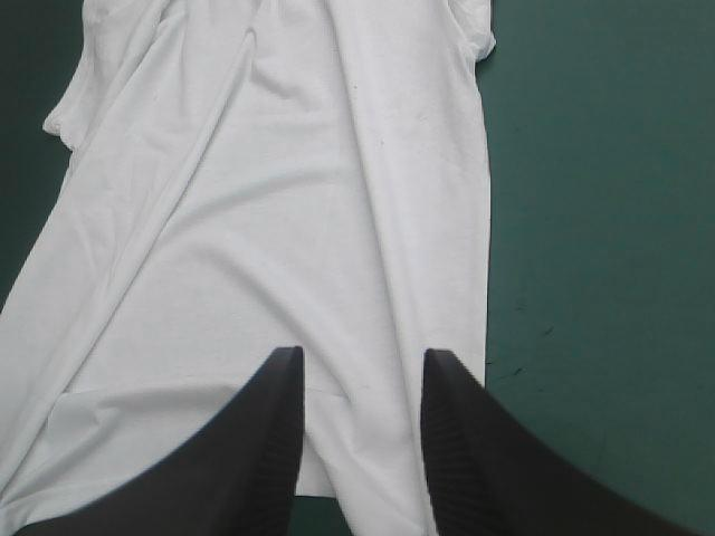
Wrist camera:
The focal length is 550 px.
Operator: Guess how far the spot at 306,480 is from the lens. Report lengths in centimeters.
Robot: 36.8 cm
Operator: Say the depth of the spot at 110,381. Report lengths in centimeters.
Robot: 43.7 cm
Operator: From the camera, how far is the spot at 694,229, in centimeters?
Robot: 35.8 cm
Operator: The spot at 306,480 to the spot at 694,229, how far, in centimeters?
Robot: 30.0 cm
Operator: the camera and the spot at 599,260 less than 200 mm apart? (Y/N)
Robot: N
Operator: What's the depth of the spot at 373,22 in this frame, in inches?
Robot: 19.4 in
